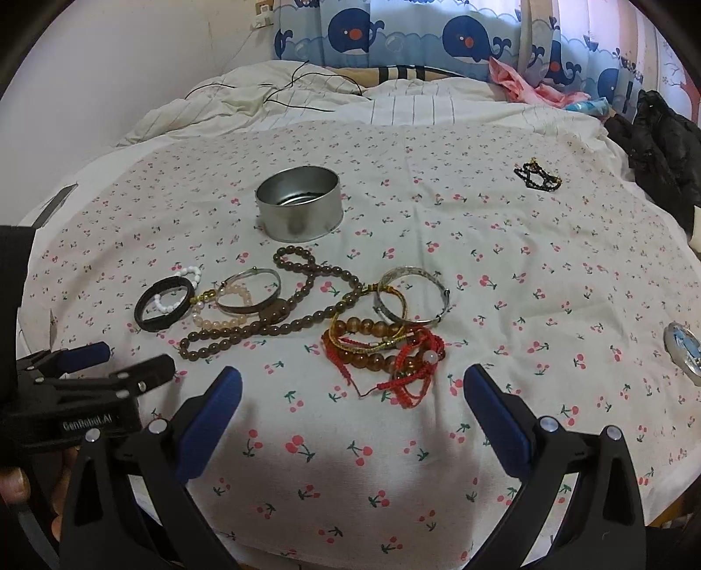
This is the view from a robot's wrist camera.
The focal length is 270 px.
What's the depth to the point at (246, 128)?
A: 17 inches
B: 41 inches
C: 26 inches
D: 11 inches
C: 26 inches
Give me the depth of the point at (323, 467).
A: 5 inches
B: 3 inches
A: 5 inches
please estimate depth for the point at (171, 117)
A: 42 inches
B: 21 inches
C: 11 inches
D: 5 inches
B: 21 inches
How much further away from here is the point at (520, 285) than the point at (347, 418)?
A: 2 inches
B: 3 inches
B: 3 inches
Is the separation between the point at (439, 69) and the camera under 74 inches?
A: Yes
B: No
A: Yes
